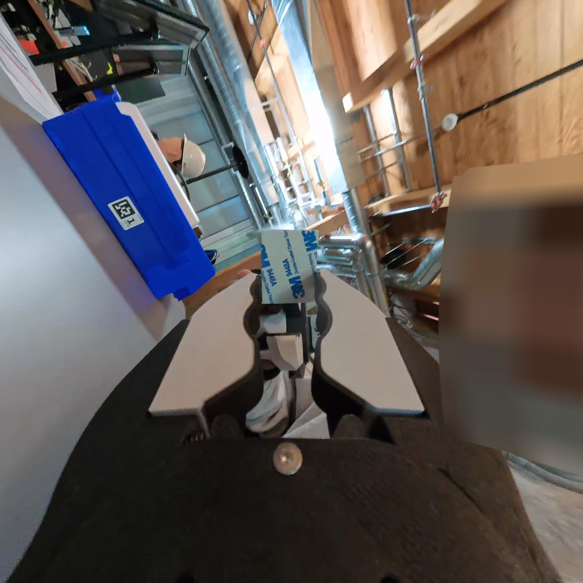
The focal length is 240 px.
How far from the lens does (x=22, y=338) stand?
0.114m

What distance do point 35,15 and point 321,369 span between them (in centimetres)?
311.1

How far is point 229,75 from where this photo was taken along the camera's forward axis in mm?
4261

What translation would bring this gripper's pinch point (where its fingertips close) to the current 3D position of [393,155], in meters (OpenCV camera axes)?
(1.257, -1.667, 2.880)

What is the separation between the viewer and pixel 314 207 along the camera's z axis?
344.9 cm

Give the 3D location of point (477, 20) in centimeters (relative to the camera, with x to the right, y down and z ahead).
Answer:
(135.8, -198.2, 178.9)

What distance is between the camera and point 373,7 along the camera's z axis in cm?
242.7

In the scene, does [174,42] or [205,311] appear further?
[174,42]

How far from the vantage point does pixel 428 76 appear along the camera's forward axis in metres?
2.305

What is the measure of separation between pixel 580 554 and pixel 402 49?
295.4cm

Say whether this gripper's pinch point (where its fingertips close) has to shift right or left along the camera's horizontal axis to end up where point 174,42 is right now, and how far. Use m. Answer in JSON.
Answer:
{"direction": "left", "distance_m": 0.483}

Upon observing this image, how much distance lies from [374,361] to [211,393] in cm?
4.9

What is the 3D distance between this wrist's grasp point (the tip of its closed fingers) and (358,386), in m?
0.087

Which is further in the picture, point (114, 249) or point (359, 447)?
point (114, 249)

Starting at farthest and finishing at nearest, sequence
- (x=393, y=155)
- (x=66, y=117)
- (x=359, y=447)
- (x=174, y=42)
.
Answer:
(x=393, y=155) → (x=174, y=42) → (x=66, y=117) → (x=359, y=447)

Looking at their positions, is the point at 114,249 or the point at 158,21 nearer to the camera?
the point at 114,249

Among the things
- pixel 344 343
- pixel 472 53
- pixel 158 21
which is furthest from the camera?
pixel 472 53

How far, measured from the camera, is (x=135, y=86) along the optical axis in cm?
448.8

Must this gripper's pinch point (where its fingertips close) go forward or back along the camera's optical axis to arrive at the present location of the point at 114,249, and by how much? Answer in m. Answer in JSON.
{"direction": "forward", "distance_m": 0.186}

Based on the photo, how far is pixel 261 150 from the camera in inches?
183.19

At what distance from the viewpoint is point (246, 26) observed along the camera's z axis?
4239mm

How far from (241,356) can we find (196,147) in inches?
74.93

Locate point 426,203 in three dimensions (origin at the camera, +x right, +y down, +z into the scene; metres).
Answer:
(1.399, -0.917, 2.541)

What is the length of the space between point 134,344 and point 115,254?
160 mm

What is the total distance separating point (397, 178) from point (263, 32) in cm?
337.1

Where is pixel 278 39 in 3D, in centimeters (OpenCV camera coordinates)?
(-17.0, -340.7, 330.5)

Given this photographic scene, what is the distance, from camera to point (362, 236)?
276.2 centimetres
